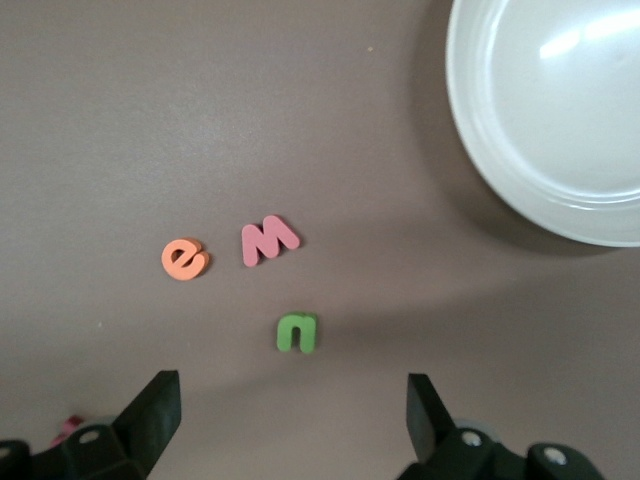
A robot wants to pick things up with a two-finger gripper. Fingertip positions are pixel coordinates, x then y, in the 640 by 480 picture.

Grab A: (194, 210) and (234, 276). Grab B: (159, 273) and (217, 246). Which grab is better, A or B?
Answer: B

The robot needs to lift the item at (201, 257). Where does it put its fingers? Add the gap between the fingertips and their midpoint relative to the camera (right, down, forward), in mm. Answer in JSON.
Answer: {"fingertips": [[169, 223], [206, 291]], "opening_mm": 47, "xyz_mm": [-84, 10, 241]}

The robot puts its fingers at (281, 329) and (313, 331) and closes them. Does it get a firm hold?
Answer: No

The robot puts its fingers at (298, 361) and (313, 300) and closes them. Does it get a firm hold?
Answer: Yes

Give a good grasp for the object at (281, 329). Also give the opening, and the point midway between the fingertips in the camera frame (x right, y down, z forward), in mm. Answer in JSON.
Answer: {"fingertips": [[261, 327], [333, 333]], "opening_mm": 46, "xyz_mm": [-16, 56, 245]}

